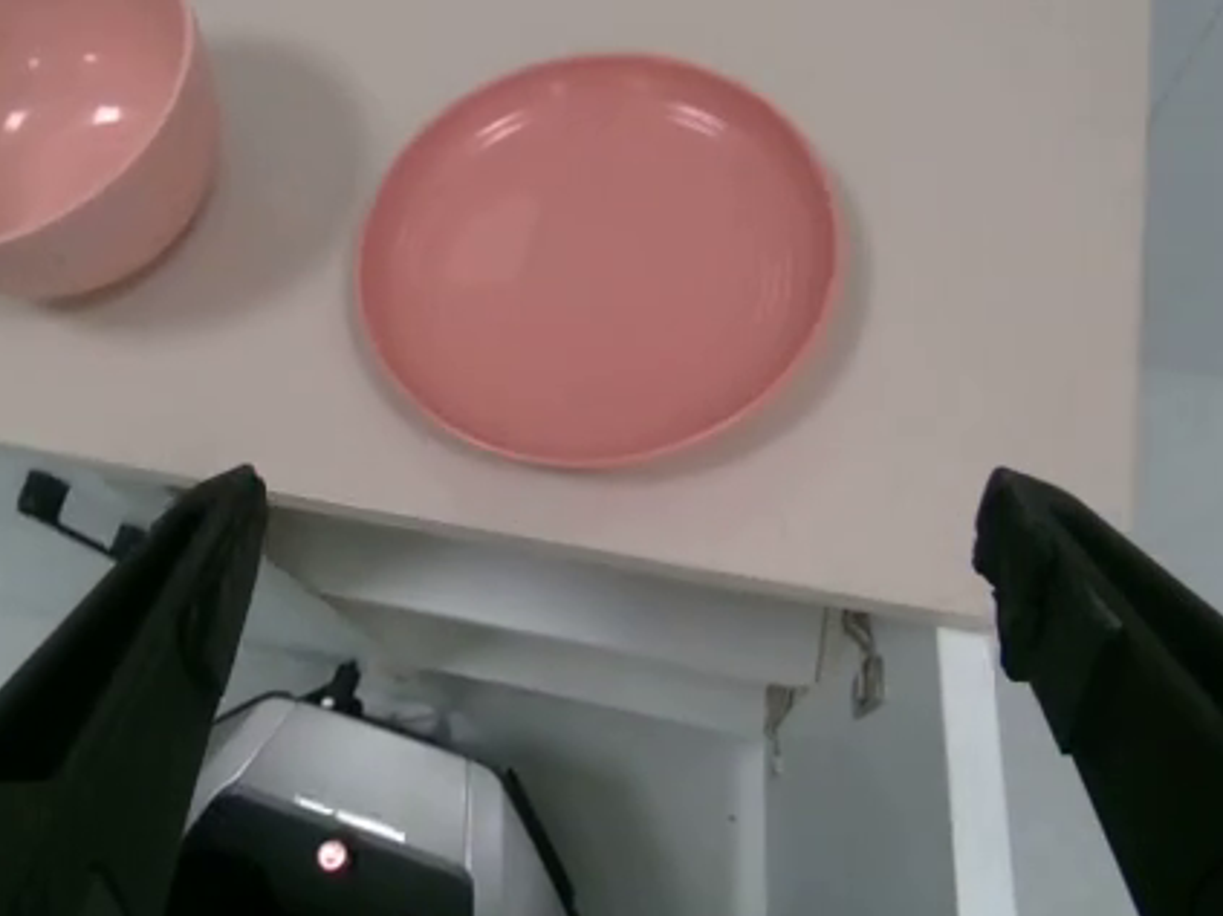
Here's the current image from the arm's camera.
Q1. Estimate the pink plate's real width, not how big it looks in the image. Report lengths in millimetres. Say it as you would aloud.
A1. one hundred seventy-one millimetres

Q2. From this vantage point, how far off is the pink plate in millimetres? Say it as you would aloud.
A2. three hundred sixty-two millimetres

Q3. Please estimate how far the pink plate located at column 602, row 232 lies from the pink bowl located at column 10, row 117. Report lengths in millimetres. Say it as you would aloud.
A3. two hundred fifty millimetres

